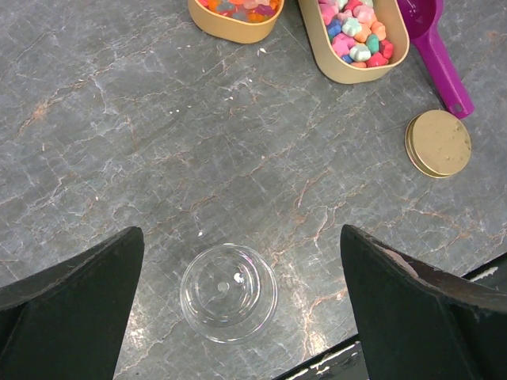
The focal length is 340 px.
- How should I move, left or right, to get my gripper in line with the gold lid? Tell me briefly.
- Right, that's it.
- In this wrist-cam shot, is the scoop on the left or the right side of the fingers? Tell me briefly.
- Confirmed: right.
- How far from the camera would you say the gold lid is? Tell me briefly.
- 40.8 centimetres.
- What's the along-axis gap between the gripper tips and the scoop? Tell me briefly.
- 31.3 centimetres forward.
